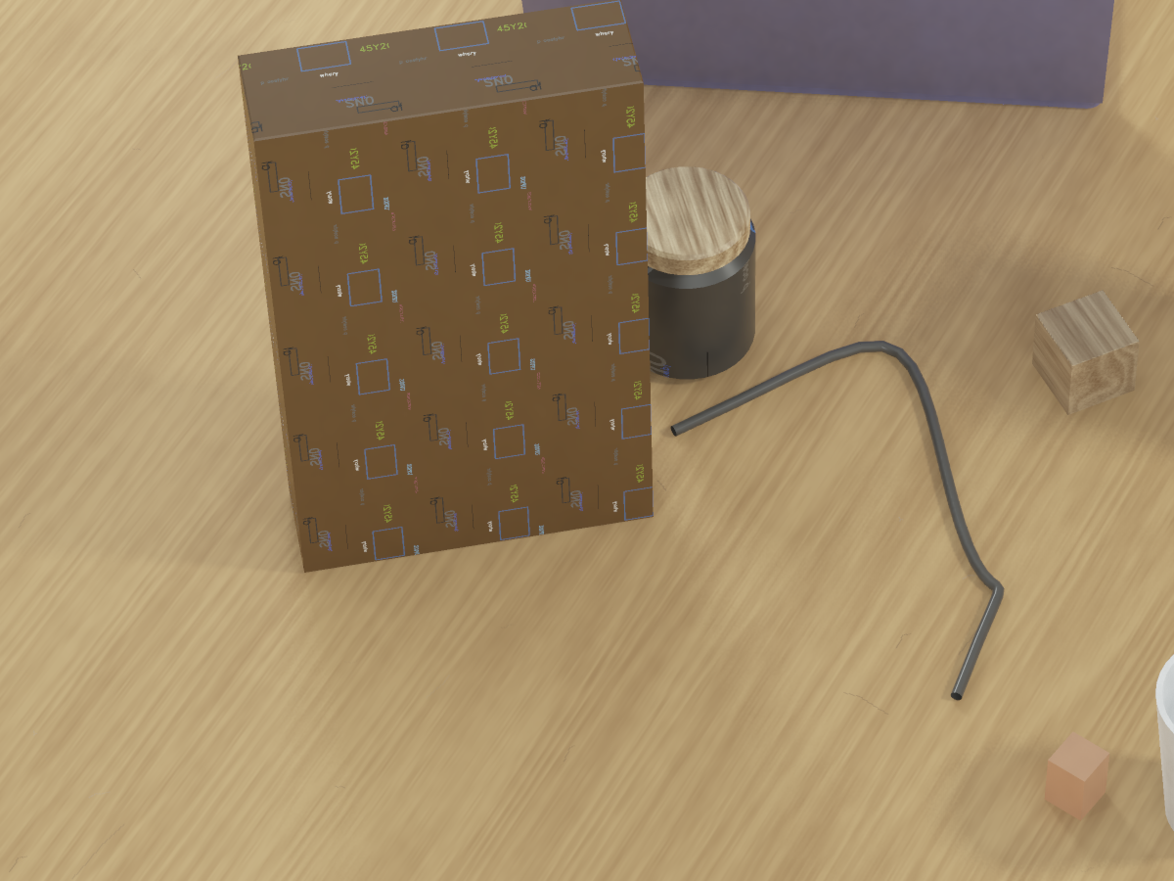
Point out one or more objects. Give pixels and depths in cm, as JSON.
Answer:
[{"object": "block", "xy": [1076, 775], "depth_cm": 215.1}, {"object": "cube", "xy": [1085, 352], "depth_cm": 231.2}]

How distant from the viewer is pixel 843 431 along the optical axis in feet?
7.655

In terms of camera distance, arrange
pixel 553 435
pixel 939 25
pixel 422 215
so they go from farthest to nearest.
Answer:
pixel 939 25
pixel 553 435
pixel 422 215

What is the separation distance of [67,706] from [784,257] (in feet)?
1.509

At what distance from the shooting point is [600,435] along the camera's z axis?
7.358ft

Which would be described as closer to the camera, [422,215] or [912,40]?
[422,215]

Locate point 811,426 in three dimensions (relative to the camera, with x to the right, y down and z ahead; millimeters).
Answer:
(115, -7, 2336)

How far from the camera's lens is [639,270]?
2157mm

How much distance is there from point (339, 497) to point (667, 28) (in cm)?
34.9

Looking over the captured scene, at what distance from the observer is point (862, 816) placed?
85.76 inches

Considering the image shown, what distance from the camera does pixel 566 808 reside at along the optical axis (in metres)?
2.186

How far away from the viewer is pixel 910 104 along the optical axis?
8.141 ft

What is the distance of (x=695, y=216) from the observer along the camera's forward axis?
7.550 feet

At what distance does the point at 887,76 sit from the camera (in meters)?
2.459

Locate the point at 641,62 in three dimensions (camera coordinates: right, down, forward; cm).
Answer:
(2.9, -20.5, 246.8)

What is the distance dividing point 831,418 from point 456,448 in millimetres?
218

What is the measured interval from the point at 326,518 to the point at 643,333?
19.0 cm

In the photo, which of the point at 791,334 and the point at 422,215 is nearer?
the point at 422,215
